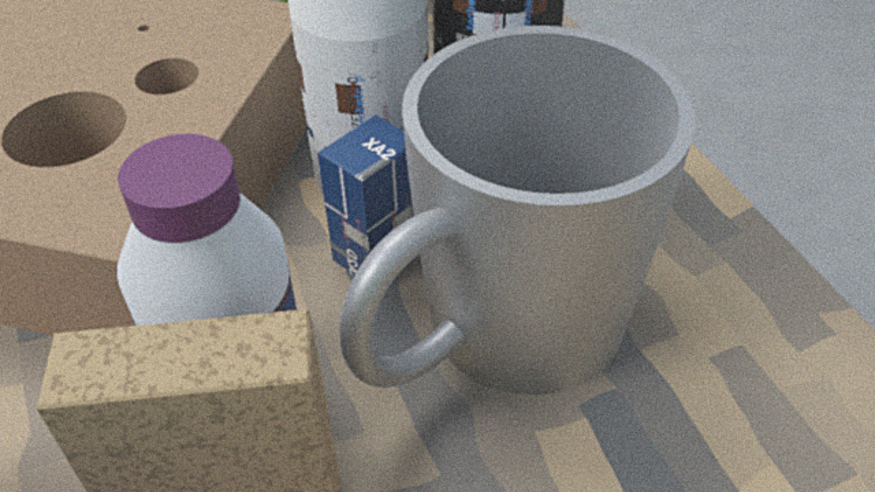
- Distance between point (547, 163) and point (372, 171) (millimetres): 68
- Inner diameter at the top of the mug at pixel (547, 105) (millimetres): 80
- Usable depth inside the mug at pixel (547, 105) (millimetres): 97
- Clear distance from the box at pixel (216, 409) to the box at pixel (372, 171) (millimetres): 80
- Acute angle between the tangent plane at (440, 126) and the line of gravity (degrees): 3
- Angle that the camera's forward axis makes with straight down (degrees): 44
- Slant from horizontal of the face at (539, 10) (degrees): 90
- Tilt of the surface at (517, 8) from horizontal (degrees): 90
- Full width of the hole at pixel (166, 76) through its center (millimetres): 26
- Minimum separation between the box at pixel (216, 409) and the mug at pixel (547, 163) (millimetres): 9
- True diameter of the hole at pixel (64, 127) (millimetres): 47
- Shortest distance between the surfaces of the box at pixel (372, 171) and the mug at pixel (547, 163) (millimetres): 12
